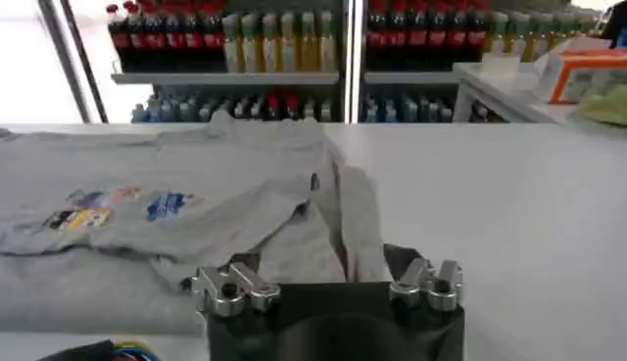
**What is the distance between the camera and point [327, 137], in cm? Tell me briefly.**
Somewhere near 49.6cm.

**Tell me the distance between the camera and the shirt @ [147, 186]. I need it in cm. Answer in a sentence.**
It's about 37.4cm away.

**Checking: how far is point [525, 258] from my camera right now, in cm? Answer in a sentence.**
I'd estimate 27.0cm.

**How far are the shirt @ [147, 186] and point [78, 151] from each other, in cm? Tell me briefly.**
Straight line: 18.0cm.

